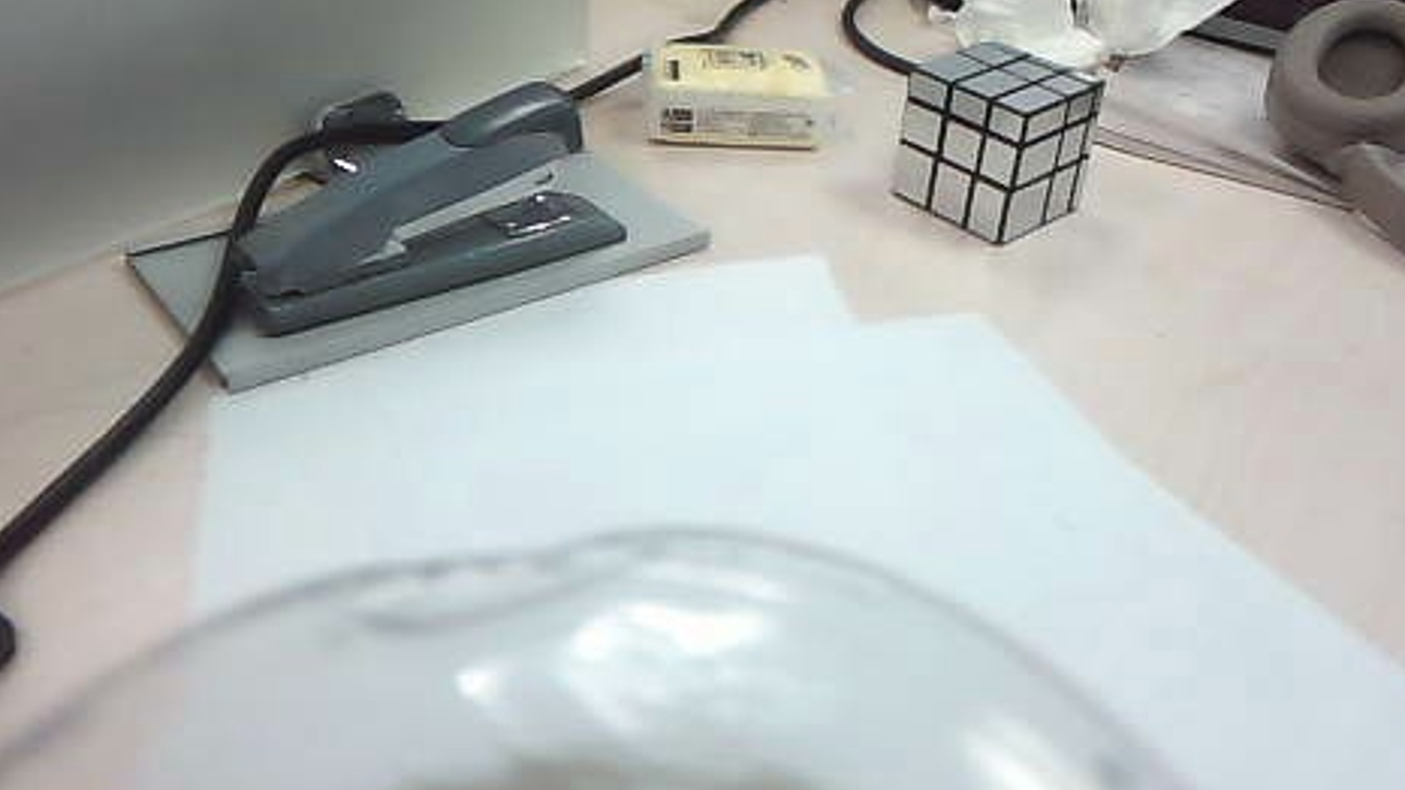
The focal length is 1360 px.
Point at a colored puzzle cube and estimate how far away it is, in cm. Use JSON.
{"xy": [993, 152], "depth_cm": 53.0}
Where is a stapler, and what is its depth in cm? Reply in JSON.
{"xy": [456, 206], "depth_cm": 46.1}
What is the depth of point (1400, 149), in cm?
60.4
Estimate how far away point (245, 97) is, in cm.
49.7
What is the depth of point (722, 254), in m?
0.515
